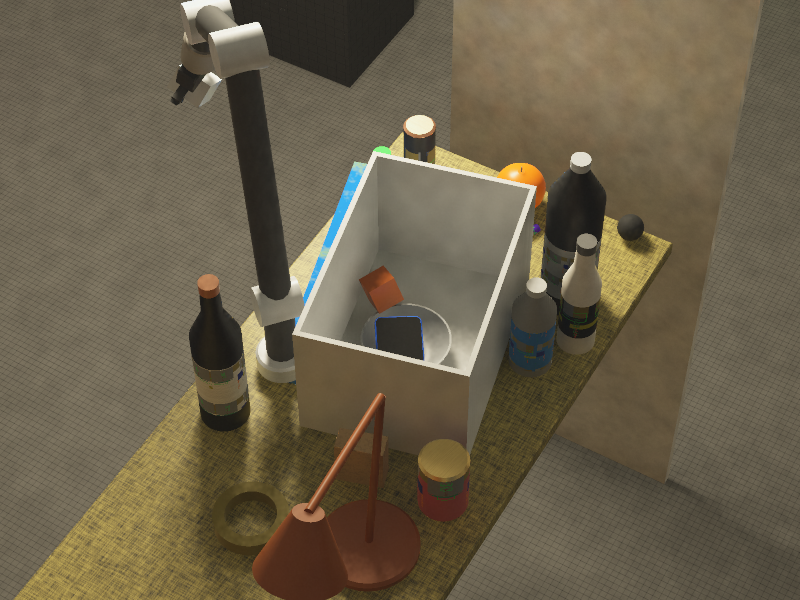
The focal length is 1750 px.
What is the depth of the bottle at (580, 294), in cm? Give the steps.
Physical span ≈ 6.0 cm
Endpoints: (561, 292), (600, 296)
Span in pixels = √((600 - 561)² + (296 - 292)²) = 39 px
Depth = focal length · physical span / span in pixels = 1750 · 6.0 / 39 = 269.2 cm
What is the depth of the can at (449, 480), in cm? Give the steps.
Physical span ≈ 7.1 cm
Endpoints: (418, 480), (468, 480)
Span in pixels = 468 - 418 = 50 px
Depth = focal length · physical span / span in pixels = 1750 · 7.1 / 50 = 248.5 cm
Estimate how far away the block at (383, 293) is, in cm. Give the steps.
Physical span ≈ 6.2 cm
Endpoints: (371, 272), (391, 306)
Span in pixels = √((391 - 371)² + (306 - 272)²) = 39 px
Depth = focal length · physical span / span in pixels = 1750 · 6.2 / 39 = 278.2 cm
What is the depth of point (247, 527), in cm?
252.7
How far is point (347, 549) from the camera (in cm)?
248.2
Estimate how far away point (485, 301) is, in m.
2.793
